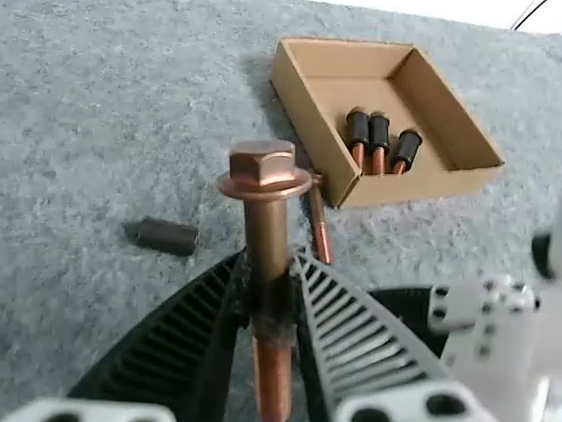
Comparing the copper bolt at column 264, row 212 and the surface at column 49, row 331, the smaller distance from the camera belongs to the copper bolt at column 264, row 212.
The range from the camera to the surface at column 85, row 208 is 12 inches.
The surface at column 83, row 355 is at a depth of 10 inches.
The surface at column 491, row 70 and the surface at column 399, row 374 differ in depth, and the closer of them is the surface at column 399, row 374.
